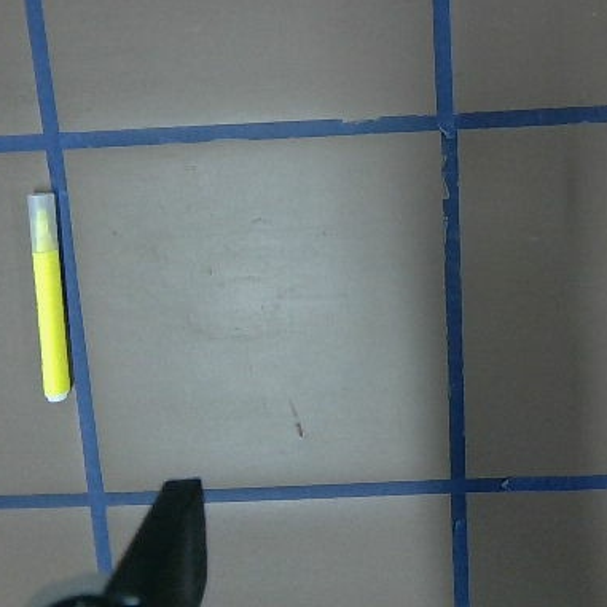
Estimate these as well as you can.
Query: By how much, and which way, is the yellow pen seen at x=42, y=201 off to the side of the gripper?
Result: Best guess: 21.4cm to the left.
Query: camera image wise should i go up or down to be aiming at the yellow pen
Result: I'd say up.
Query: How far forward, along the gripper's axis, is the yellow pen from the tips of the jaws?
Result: 29.7cm or so.
